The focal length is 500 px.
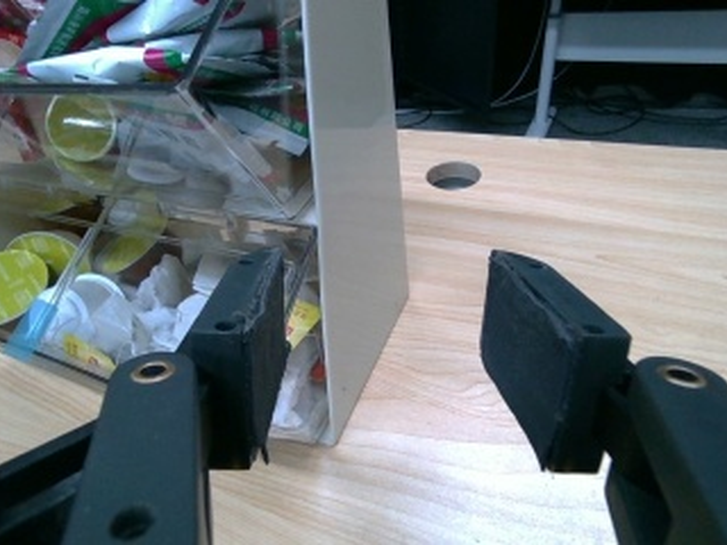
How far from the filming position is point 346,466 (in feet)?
0.853

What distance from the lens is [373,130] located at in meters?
0.241

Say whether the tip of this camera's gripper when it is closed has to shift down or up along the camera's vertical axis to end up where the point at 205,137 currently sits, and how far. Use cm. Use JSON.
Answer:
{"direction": "up", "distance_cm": 5.2}

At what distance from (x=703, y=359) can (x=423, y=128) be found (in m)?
1.776

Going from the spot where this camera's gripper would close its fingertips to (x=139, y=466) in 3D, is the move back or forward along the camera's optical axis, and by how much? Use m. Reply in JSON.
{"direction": "back", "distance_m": 0.062}

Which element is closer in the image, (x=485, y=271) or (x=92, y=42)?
(x=92, y=42)

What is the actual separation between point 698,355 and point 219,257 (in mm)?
275

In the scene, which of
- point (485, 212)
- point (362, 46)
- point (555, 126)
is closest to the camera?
point (362, 46)

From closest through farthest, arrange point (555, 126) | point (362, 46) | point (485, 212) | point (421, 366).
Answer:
point (362, 46) → point (421, 366) → point (485, 212) → point (555, 126)

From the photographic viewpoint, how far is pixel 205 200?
22.4cm

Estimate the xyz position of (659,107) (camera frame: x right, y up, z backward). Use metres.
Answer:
(1.089, 0.607, -1.849)

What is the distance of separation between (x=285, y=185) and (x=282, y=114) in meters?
0.028

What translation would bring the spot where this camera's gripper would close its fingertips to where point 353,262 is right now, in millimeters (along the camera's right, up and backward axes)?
(-10, 12, -135)

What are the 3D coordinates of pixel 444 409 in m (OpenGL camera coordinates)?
(0.045, -0.077, -0.279)

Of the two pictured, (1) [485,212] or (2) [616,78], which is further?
(2) [616,78]

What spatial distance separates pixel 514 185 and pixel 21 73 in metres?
0.371

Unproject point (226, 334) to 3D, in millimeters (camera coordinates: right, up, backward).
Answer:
(-20, -9, -72)

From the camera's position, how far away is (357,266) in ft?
0.829

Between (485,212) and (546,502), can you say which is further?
(485,212)

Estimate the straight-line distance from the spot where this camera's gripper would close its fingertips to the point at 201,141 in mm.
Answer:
97

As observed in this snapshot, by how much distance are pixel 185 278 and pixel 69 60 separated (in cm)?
13.5

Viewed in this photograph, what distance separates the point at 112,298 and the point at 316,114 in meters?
0.161

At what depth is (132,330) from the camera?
251 millimetres

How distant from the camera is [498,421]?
27.0cm

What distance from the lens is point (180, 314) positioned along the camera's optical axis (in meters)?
0.249

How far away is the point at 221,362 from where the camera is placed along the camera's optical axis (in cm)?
7.3

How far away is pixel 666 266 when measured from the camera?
1.125 ft
